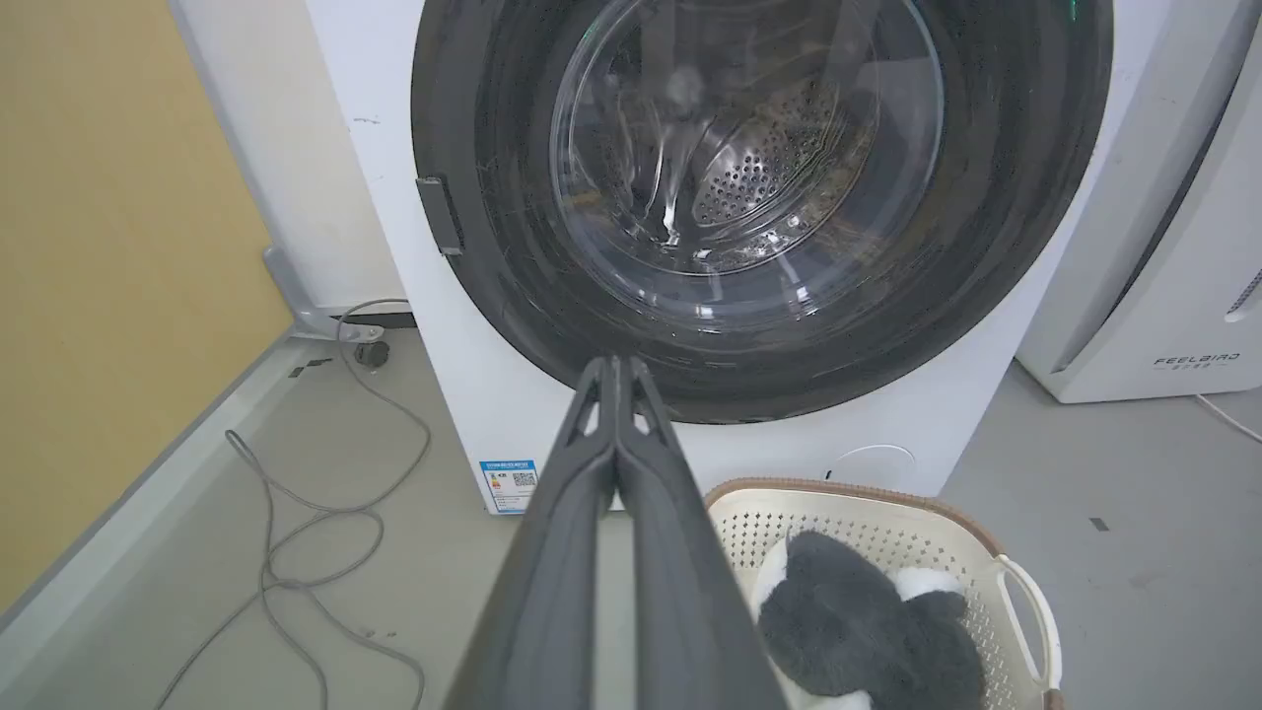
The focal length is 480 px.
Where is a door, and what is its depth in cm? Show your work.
Position in the image: (493, 149)
Edges: (425, 212), (1064, 212)
Apparent span = 1064 - 425 = 639 px
Actual span ≈ 48.5 cm
Distance from the camera = focal length · actual span / apparent span = 480 · 48.5 / 639 = 36.4 cm
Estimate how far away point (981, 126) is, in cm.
33.6
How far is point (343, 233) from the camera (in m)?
0.993
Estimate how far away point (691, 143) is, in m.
0.414
